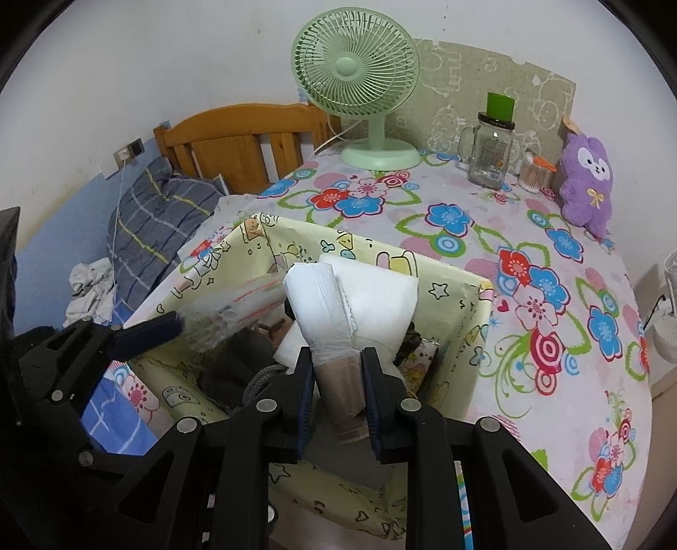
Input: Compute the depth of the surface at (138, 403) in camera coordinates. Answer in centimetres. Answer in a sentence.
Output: The surface at (138, 403) sits 19.9 centimetres from the camera.
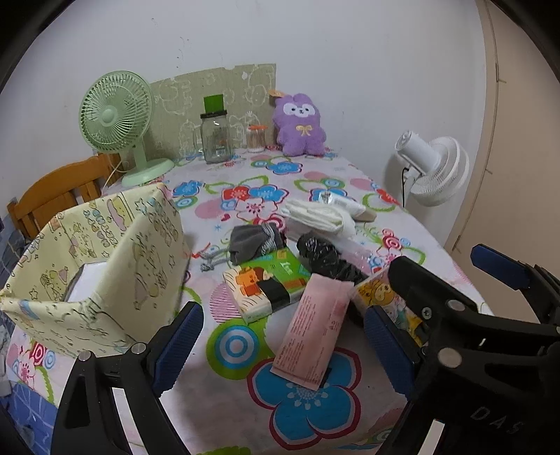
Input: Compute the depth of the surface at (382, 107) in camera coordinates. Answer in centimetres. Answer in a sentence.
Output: The surface at (382, 107) sits 60.9 centimetres from the camera.
